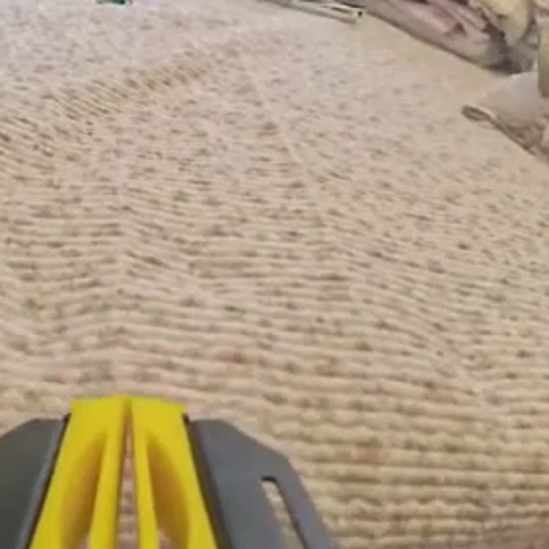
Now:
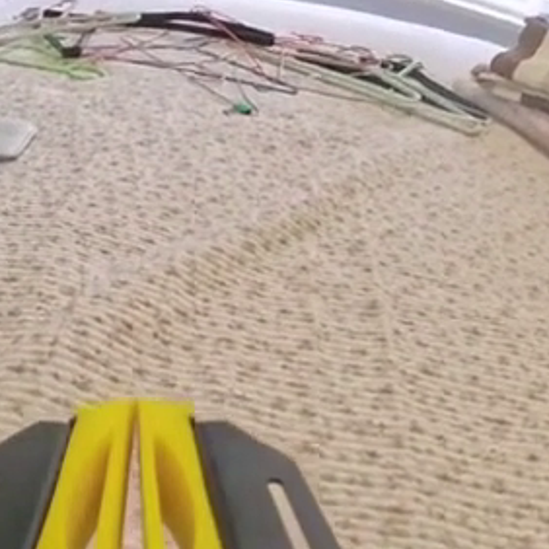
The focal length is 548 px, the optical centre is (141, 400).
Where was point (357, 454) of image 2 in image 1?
[276, 234]
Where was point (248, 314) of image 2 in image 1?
[136, 133]
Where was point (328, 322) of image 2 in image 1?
[223, 138]
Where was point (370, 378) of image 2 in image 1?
[277, 177]
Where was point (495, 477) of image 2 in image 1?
[429, 259]
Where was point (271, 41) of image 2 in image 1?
out of view
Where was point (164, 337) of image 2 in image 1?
[45, 149]
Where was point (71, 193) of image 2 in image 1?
out of view
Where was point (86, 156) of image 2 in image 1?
out of view
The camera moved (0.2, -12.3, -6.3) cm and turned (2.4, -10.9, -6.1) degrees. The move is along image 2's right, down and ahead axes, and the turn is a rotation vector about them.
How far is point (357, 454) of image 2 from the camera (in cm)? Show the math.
In image 1: (276, 234)
Lens distortion: too large to triangulate
Depth ≈ 39.0 cm
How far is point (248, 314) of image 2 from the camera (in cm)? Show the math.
In image 1: (136, 133)
Lens distortion: too large to triangulate
Depth ≈ 49.4 cm
